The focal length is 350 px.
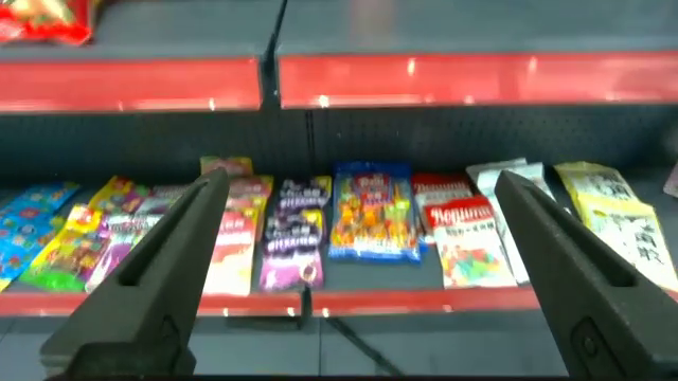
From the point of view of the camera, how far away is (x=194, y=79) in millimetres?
294

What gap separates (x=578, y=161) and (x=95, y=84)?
88.5 cm

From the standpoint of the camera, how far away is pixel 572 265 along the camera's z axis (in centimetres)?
8.5

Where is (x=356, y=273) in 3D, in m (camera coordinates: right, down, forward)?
(0.029, 0.129, 0.597)

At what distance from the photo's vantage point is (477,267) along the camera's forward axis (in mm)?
595

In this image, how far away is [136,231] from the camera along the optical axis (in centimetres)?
63.6

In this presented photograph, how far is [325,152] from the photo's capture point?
0.729m

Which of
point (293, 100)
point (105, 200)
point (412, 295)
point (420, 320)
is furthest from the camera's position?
point (420, 320)

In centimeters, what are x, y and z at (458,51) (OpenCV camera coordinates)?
(9.6, -11.9, 28.0)

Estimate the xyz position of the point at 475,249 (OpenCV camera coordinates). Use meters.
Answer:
(0.235, 0.088, 0.604)

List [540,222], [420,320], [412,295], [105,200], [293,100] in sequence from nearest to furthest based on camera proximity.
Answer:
[540,222], [293,100], [412,295], [105,200], [420,320]

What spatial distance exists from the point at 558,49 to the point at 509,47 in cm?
3.9

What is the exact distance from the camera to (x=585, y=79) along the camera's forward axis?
0.286 m

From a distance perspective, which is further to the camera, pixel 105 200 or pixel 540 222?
pixel 105 200

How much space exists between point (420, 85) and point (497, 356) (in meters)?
0.852

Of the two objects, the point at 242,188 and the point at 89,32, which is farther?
the point at 242,188

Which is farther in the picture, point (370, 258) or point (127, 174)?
point (127, 174)

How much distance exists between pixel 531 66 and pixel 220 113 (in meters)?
0.542

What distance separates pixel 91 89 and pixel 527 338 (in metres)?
1.050

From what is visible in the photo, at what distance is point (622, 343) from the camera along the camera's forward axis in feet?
0.229

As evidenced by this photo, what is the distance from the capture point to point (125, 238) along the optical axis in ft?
2.056

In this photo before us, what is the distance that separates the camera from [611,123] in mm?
701

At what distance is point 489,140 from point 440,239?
257mm
